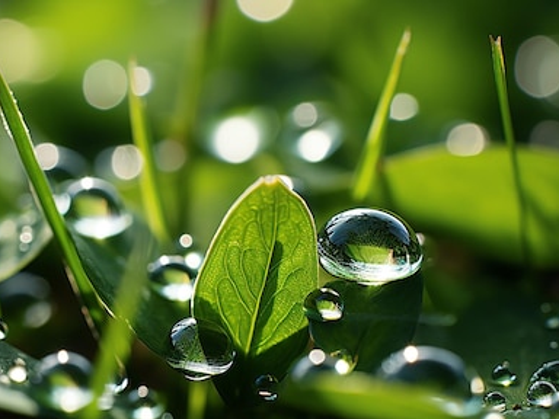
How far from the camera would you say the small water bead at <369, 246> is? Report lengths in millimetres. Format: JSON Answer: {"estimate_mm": 80}
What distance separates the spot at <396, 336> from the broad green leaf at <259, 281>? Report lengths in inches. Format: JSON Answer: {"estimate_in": 0.3}
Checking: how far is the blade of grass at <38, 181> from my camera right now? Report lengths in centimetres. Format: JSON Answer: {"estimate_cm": 7.8}
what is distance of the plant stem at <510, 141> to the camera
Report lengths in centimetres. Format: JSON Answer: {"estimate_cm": 8.6}
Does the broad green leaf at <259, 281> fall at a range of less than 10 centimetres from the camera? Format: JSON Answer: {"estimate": true}
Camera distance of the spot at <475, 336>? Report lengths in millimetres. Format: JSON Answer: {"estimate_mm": 89}
